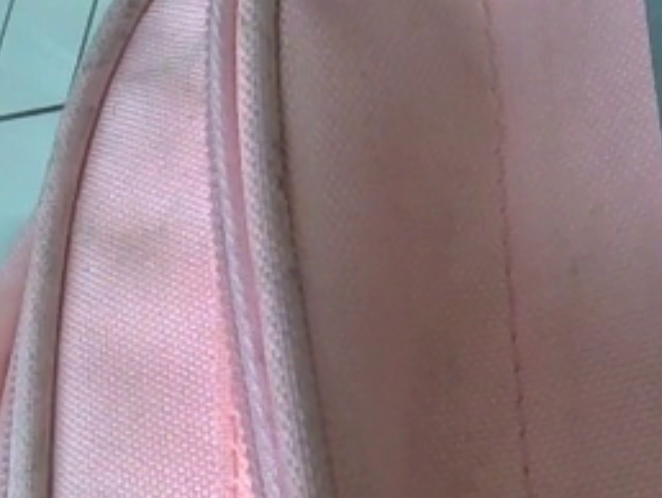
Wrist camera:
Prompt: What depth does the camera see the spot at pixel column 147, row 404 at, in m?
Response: 0.13 metres

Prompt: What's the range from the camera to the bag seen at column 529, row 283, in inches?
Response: 5 inches

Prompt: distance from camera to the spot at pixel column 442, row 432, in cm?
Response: 12 centimetres

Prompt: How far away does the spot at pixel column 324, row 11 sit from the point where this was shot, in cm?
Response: 13 centimetres

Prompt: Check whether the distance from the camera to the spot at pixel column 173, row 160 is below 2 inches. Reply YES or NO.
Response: NO

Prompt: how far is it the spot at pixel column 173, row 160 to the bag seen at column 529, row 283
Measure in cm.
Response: 5 centimetres

